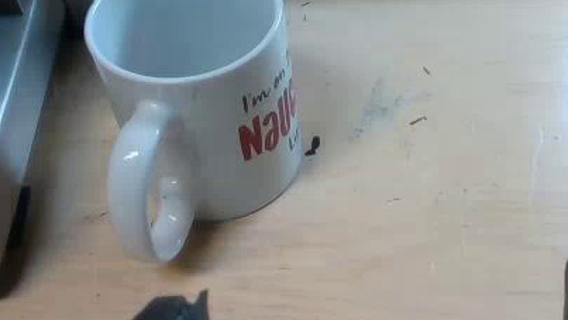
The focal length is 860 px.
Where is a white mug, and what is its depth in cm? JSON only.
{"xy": [186, 41], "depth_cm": 41.5}
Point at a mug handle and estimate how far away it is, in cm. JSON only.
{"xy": [155, 241], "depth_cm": 36.3}
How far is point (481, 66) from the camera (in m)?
0.47
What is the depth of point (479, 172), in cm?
42.1
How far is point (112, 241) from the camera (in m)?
0.40
